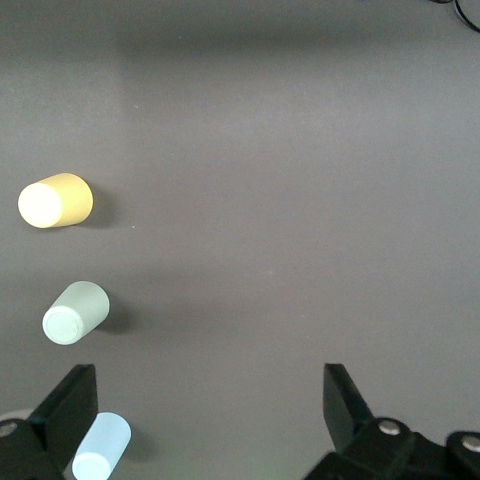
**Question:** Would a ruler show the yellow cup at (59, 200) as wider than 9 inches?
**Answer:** no

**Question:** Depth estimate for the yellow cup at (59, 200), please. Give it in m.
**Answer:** 0.488 meters

